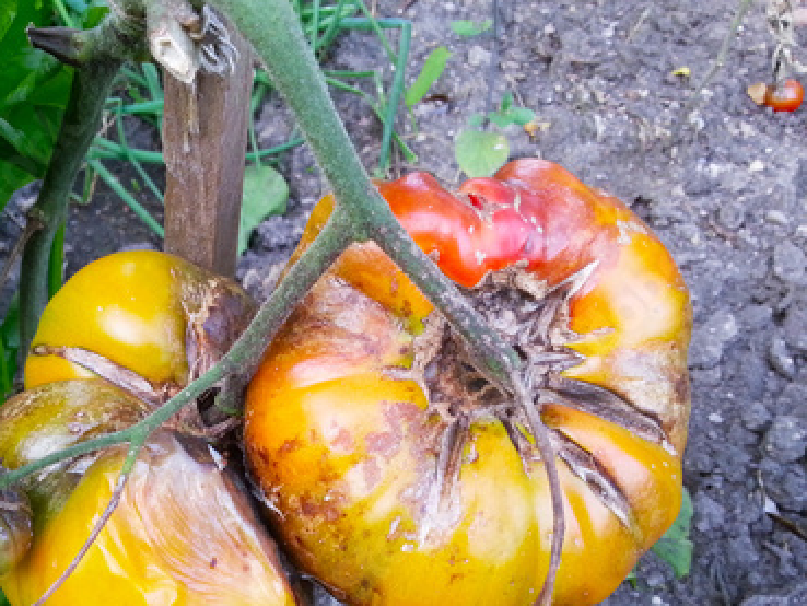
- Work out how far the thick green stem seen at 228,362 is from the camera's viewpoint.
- 289 mm
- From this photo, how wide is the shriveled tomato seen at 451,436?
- 111 mm
